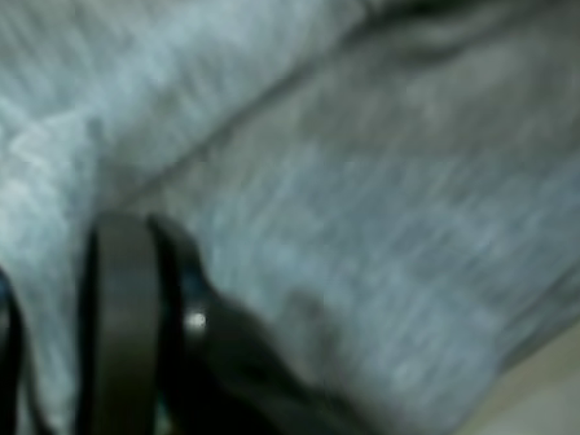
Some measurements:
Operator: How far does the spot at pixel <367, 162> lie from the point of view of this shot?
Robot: 18.9 centimetres
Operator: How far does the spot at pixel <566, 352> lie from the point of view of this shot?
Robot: 22.2 centimetres
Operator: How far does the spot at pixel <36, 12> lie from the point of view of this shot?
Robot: 14.5 centimetres
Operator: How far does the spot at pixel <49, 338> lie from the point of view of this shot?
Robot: 9.4 centimetres
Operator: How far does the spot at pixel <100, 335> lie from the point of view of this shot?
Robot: 9.1 centimetres
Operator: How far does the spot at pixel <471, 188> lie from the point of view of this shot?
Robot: 20.3 centimetres
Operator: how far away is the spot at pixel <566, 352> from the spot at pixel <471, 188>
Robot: 5.7 centimetres
